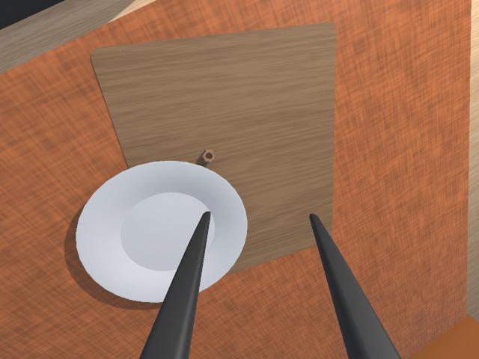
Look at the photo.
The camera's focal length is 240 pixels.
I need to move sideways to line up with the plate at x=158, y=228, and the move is 5.5 inches left.
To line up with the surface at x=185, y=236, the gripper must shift left.
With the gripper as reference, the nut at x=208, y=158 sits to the left.
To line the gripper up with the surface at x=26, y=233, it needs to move 11.9 inches left.
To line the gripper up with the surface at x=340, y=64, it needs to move 5.5 inches right.
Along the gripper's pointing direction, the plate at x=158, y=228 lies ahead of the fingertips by 6.4 inches.
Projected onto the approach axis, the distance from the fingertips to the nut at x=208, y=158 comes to 8.4 inches.
